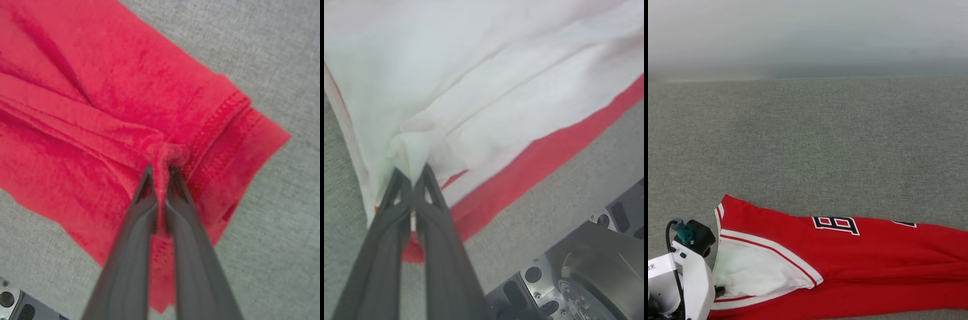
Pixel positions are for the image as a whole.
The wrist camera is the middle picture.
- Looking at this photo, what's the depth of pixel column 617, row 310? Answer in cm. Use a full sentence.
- Pixel column 617, row 310 lies at roughly 34.5 cm from the camera.
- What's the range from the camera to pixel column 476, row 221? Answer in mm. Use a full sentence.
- In camera coordinates, pixel column 476, row 221 has a depth of 147 mm.
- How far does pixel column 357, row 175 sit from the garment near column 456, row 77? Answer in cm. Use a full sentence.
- A string stretched from the garment near column 456, row 77 to pixel column 357, row 175 would measure 6.2 cm.
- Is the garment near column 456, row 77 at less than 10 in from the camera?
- yes
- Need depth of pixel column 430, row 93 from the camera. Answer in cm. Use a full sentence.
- Pixel column 430, row 93 appears at a camera distance of 11.0 cm.
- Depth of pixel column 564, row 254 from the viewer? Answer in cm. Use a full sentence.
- The distance from the camera to pixel column 564, row 254 is 43.1 cm.
